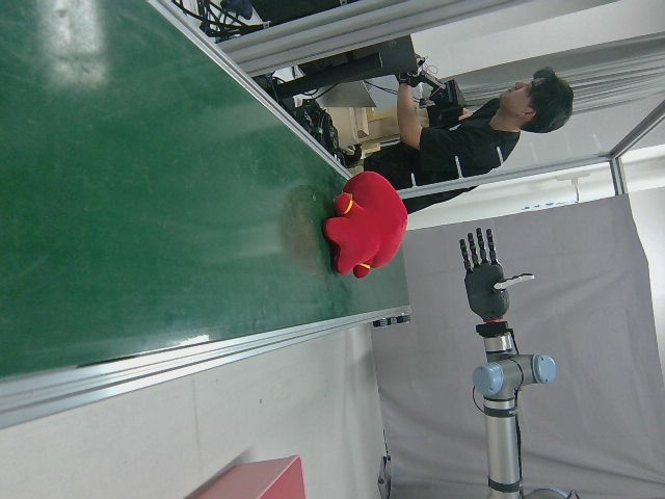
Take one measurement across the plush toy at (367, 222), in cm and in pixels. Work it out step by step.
Physical size ≈ 17.8 cm
Edge pixels: (342, 274), (388, 181)
Size in pixels = √((388 − 342)² + (274 − 181)²) = 104 px
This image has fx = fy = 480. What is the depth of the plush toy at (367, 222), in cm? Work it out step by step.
Depth = focal length × physical size / size in pixels = 480 × 17.8 / 104 = 82.2 cm
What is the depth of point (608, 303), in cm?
158.7
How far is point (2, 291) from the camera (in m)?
0.205
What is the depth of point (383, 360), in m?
1.819
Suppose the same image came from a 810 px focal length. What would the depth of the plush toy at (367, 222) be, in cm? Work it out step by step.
Depth = focal length × physical size / size in pixels = 810 × 17.8 / 104 = 138.6 cm
